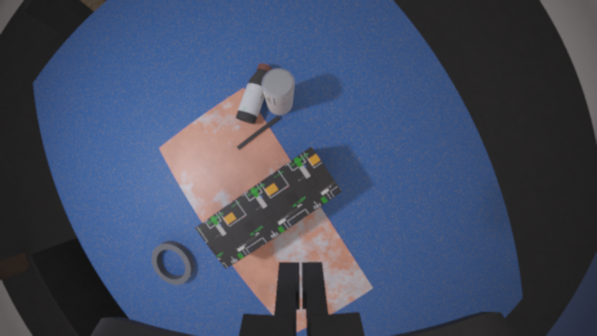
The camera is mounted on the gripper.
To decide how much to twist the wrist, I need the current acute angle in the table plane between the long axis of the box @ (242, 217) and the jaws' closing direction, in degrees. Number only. 34
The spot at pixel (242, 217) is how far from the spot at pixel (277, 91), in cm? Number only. 22
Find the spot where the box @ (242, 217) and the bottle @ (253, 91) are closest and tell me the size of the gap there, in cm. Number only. 10
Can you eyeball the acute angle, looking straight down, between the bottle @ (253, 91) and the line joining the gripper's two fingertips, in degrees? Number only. 71
